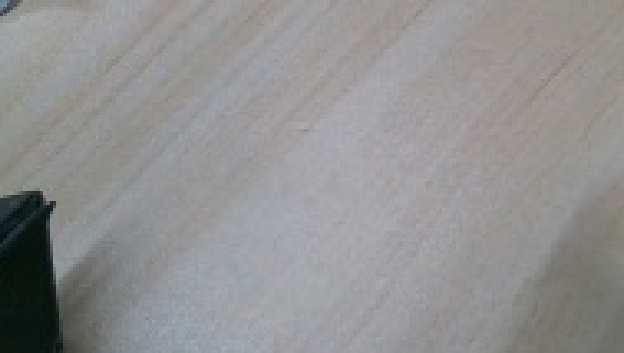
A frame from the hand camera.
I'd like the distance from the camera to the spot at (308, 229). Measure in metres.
0.108 m
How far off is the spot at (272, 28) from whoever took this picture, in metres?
0.126 m
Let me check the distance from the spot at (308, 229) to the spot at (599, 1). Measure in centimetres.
7.0 cm
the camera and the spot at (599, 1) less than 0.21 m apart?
Yes
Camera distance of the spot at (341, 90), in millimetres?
120 mm
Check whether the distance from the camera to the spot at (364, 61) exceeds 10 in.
No
